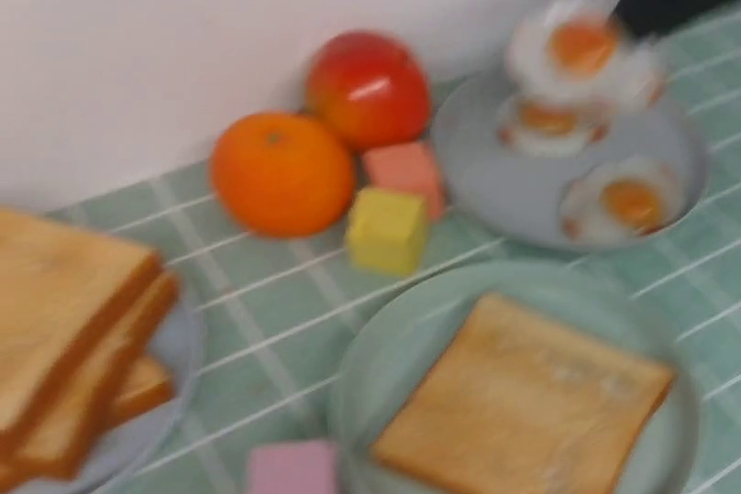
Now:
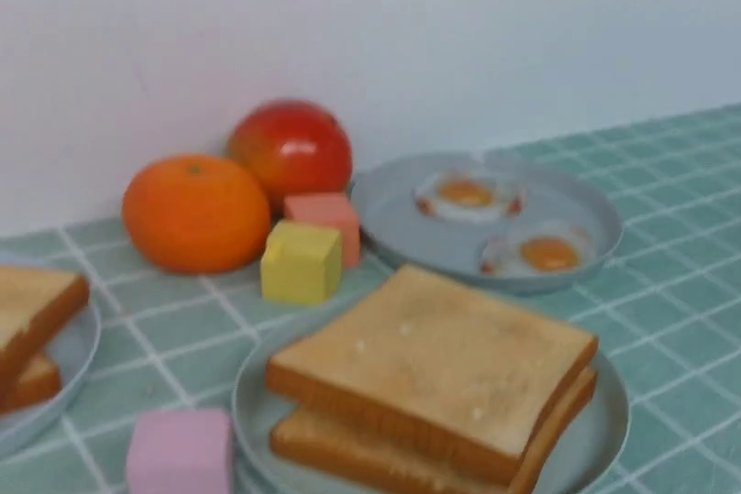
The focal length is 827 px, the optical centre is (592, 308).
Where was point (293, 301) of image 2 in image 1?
[383, 271]
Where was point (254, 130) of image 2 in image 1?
[329, 76]
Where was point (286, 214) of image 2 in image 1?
[368, 172]
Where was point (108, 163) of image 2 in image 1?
[196, 113]
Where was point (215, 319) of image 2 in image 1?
[310, 296]
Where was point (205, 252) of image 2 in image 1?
[298, 224]
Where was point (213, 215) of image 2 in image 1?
[302, 189]
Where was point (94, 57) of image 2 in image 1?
[170, 15]
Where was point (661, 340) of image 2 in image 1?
out of view
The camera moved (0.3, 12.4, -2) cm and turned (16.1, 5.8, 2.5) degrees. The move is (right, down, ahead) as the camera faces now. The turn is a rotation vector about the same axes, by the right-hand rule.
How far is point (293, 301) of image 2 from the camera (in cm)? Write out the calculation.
Same point in image 1: (383, 271)
Lens distortion: small
Without the rotation = (383, 271) rotated by (-16.1, -5.8, -2.5) degrees = (287, 522)
Shift in y = 522 - 301 = 221 px
Pixels from centre = 522 - 308 = 214 px
Depth = (focal length · move down - pixels from centre · move ahead) / shift = (827 · 12.4 - 214 · (-2)) / 221 = (10254.8 - (-428)) / 221 = 10682.8 / 221 = 48.3 cm
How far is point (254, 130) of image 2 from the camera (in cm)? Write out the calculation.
Same point in image 1: (329, 76)
Lens distortion: small
Without the rotation = (329, 76) rotated by (-16.1, -5.8, -2.5) degrees = (240, 324)
Shift in y = 324 - 130 = 194 px
Pixels from centre = 324 - 308 = 16 px
Depth = (focal length · move down - pixels from centre · move ahead) / shift = (827 · 12.4 - 16 · (-2)) / 194 = (10254.8 - (-32)) / 194 = 10286.8 / 194 = 53.0 cm
